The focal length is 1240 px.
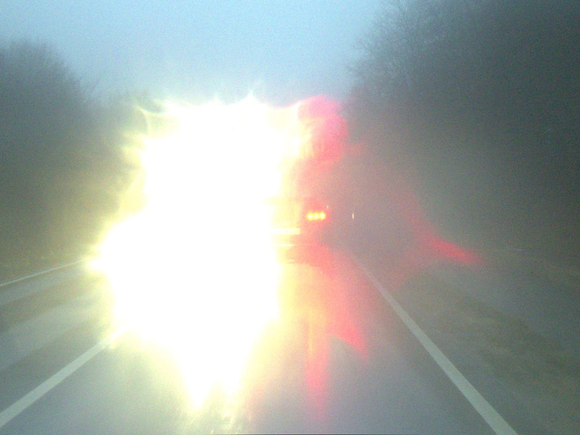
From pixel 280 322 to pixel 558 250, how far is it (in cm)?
2536

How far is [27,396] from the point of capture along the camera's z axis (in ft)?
30.2

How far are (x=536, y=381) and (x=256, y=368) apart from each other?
11265mm

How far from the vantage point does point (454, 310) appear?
16.9 m

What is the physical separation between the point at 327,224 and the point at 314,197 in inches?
20.9

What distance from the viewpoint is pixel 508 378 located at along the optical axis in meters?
10.9

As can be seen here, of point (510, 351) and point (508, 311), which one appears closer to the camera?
point (510, 351)

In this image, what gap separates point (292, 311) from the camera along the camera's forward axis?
21.5m

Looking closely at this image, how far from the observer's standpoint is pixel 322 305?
2157 cm

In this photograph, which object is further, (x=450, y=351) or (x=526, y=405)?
(x=450, y=351)

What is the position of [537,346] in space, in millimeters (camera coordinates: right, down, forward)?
(2502, 1300, 12554)

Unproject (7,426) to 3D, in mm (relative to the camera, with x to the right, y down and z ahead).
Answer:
(-1874, 1377, 8254)

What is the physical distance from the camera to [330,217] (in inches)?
845

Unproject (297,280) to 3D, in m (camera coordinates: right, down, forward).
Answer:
(0.13, 1.08, 21.45)

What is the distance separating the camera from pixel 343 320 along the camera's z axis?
21424 mm

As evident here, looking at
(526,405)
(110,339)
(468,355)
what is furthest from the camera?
(110,339)

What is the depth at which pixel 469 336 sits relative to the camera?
14038 mm

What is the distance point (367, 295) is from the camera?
21471 millimetres

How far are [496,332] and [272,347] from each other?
7.51 m

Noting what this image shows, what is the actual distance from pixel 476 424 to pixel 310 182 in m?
12.9

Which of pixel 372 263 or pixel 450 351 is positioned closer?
pixel 450 351

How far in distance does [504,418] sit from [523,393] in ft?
4.85

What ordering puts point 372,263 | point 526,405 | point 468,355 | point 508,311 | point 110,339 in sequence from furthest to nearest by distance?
point 372,263 > point 508,311 > point 110,339 > point 468,355 > point 526,405
